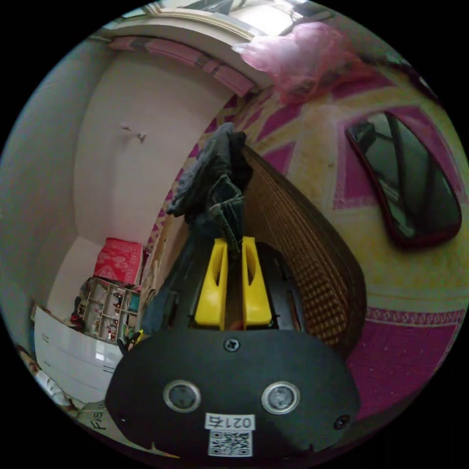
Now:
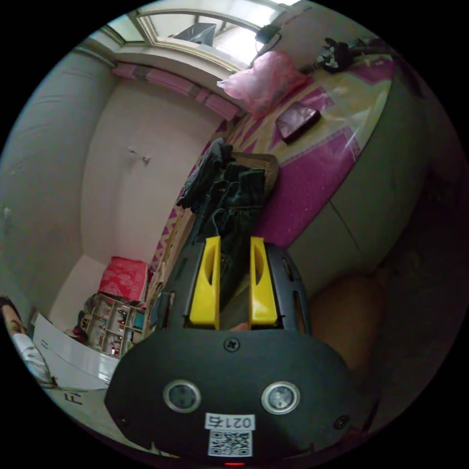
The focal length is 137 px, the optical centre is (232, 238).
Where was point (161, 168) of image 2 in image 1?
[159, 146]
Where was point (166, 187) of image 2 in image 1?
[164, 167]
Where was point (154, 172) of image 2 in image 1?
[150, 150]
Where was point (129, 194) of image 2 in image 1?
[123, 174]
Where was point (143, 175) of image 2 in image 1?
[138, 153]
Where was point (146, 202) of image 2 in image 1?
[141, 182]
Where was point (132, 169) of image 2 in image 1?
[126, 146]
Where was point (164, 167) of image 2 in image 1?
[161, 145]
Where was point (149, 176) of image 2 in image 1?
[144, 154]
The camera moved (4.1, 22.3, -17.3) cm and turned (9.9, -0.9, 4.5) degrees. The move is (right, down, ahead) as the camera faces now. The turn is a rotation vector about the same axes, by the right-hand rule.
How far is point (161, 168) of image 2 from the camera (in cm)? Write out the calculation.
Same point in image 1: (159, 146)
Lens distortion: too large to triangulate
Depth ≈ 222.6 cm
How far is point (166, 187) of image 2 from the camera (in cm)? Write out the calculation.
Same point in image 1: (164, 167)
Lens distortion: too large to triangulate
Depth ≈ 245.7 cm
